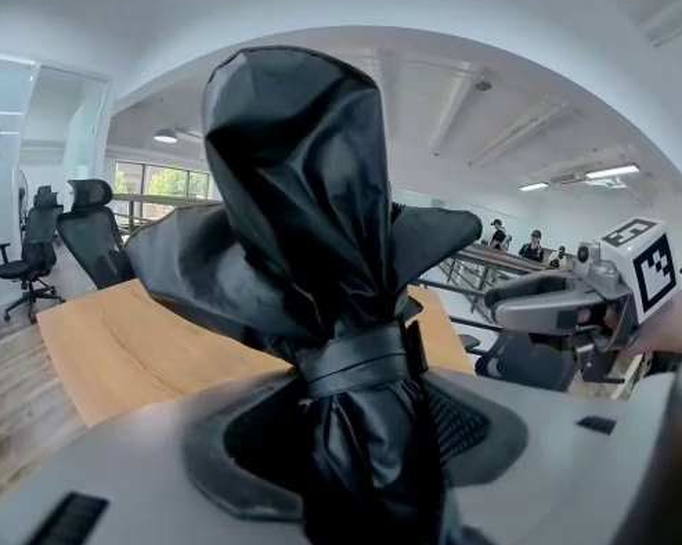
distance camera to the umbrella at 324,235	8.5 cm
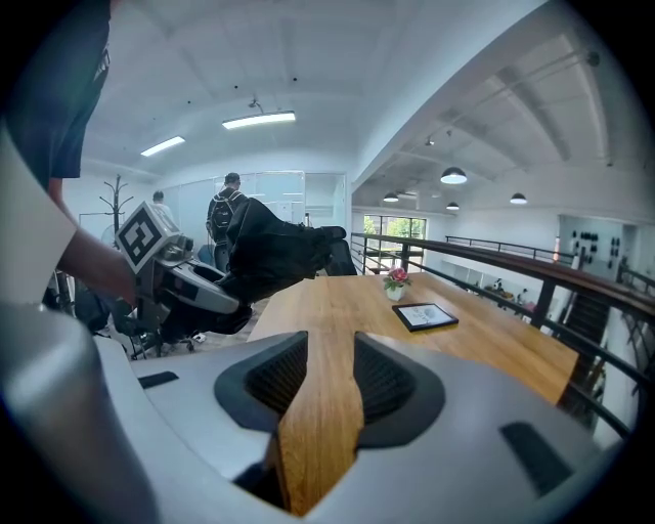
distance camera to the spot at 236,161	291.0 cm
